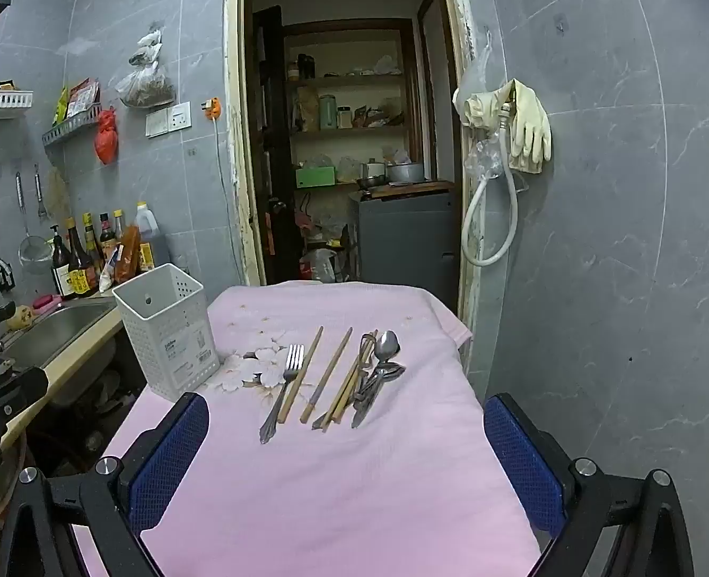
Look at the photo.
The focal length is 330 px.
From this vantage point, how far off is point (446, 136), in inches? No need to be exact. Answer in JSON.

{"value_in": 63}

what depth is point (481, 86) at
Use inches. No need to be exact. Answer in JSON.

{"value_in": 30}

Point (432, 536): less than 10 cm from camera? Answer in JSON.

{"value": false}

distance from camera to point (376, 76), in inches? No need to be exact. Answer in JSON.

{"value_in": 73}

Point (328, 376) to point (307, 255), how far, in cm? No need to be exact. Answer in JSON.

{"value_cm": 162}

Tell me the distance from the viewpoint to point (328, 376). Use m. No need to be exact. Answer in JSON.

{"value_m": 0.45}

